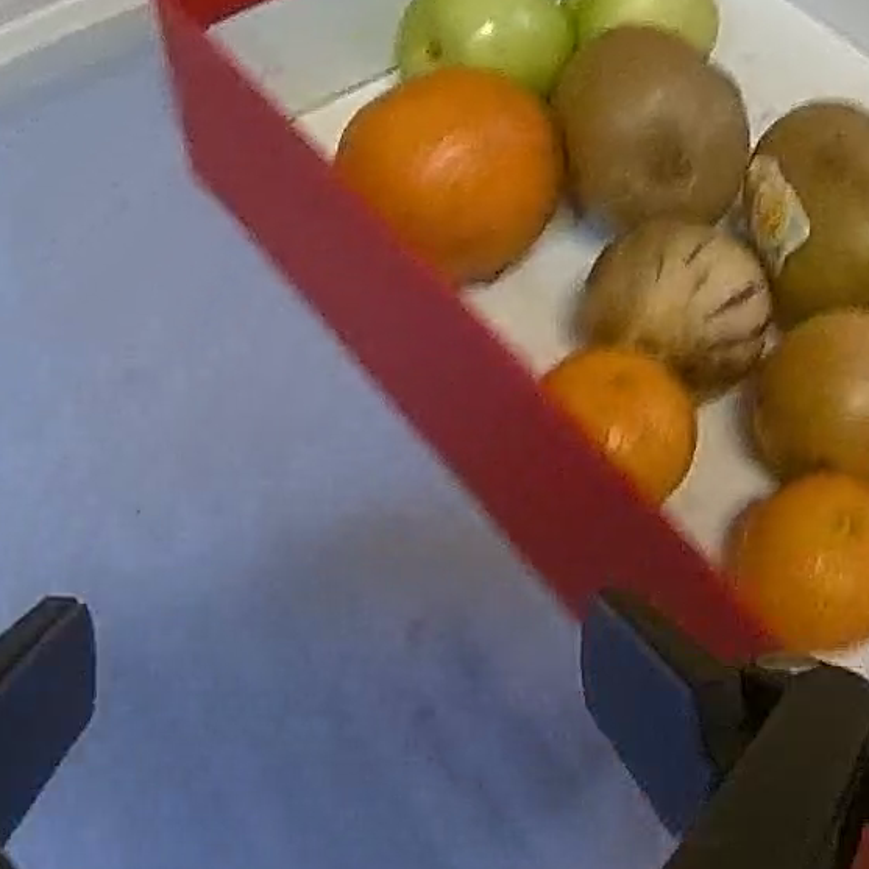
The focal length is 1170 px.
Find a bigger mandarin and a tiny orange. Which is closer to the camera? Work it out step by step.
Bigger mandarin: pixel (453, 155), depth ≈ 27.7 cm
Tiny orange: pixel (626, 401), depth ≈ 24.8 cm
Depths: 24.8 < 27.7
Closer to the camera: tiny orange
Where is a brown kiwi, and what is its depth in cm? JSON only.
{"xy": [651, 119], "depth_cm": 27.5}
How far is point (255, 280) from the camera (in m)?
0.319
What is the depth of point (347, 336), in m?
0.298
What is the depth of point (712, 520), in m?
0.261
